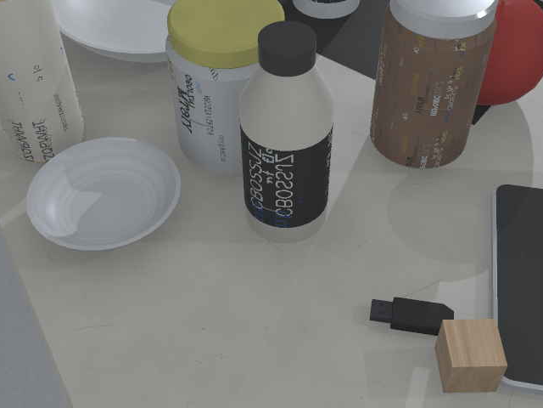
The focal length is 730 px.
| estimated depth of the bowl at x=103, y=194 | 478 mm |
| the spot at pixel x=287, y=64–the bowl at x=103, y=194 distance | 175 mm |
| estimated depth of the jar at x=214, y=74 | 427 mm |
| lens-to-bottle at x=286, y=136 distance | 387 mm |
